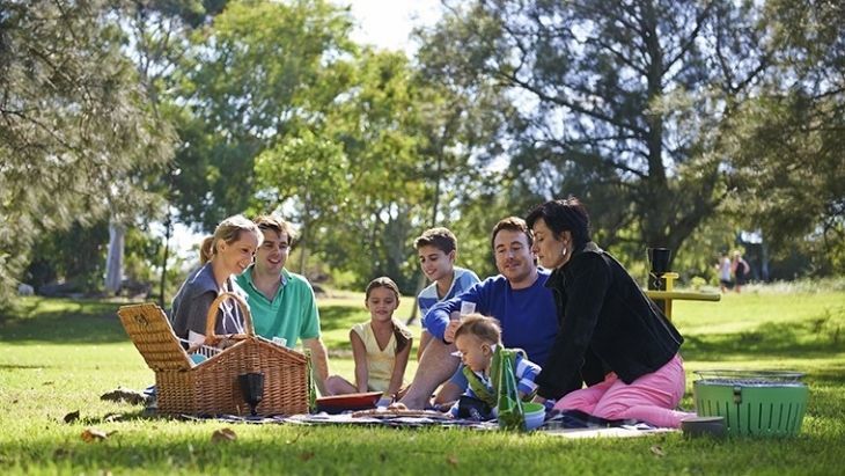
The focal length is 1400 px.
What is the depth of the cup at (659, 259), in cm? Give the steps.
Opposite edges: (659, 247), (659, 275)
Actual size ≈ 20.1 cm
Apparent size = 275 − 247 = 28 px
Distance = focal length × actual size / apparent size = 1400 × 20.1 / 28 = 1005.0 cm
